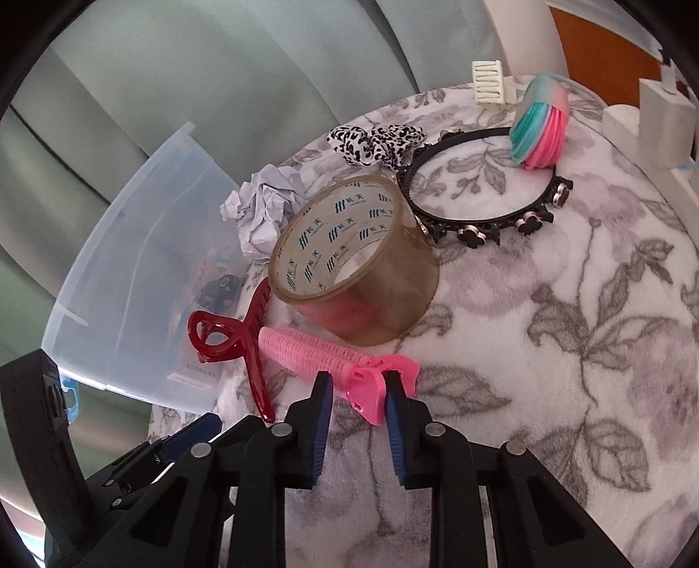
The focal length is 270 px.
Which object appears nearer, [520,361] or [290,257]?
[520,361]

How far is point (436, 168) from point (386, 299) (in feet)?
0.45

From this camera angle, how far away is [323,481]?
0.414 feet

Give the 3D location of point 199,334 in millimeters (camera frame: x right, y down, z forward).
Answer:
(-118, 21, 181)

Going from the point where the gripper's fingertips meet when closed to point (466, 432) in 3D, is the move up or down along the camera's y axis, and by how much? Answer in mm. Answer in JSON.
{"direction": "down", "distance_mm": 19}

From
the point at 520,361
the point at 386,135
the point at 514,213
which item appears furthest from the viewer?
the point at 386,135

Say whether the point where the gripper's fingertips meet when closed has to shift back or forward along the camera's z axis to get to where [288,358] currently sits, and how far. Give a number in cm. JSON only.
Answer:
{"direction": "forward", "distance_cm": 2.0}

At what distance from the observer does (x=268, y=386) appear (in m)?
0.18

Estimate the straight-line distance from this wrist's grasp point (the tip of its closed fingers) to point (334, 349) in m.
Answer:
0.02

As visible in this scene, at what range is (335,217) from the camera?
17.0cm

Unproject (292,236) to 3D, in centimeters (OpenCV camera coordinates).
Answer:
(-3.8, -4.5, 16.2)

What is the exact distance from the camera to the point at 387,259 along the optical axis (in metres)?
0.11

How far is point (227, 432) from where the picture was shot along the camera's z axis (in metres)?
0.13

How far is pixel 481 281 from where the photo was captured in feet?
0.43

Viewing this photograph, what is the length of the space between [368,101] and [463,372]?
330mm

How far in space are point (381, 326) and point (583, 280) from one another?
0.11 metres

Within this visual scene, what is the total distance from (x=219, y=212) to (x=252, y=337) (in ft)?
0.53

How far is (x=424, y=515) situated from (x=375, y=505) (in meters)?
0.03

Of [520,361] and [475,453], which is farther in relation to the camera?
[520,361]

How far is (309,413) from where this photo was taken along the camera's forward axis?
89mm

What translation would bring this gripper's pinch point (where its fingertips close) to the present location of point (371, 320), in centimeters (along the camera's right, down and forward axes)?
(0.8, -3.0, 0.0)

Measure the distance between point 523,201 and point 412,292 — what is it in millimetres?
98

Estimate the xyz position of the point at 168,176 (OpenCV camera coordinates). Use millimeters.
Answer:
(-176, -124, 187)

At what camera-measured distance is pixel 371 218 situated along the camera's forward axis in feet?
0.56

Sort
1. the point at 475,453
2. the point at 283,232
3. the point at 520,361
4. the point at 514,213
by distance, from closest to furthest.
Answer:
the point at 475,453 < the point at 520,361 < the point at 514,213 < the point at 283,232

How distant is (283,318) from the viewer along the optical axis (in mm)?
206
